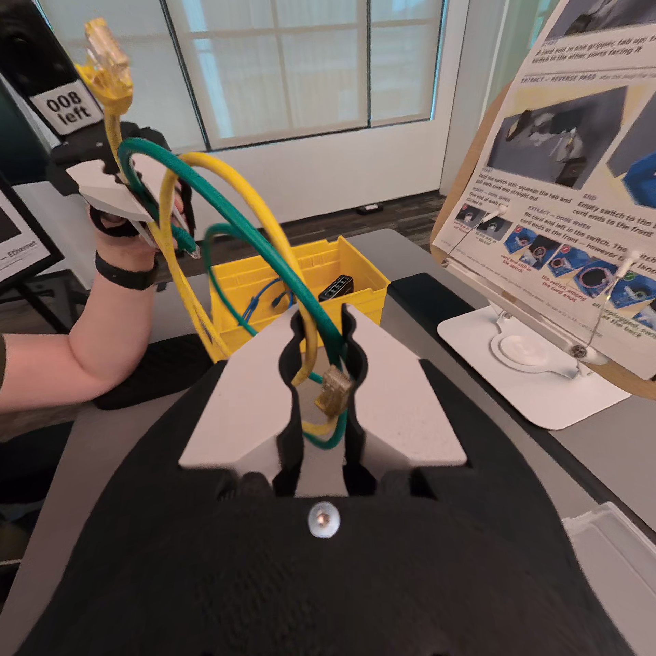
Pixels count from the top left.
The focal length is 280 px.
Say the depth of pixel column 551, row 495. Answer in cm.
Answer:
28.9cm.
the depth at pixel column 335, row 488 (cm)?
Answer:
31.4cm.
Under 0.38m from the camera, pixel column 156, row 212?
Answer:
Yep.
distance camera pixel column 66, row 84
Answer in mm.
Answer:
216mm.
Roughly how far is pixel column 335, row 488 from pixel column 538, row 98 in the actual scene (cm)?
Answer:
48.0cm.
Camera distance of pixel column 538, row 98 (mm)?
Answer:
294mm.
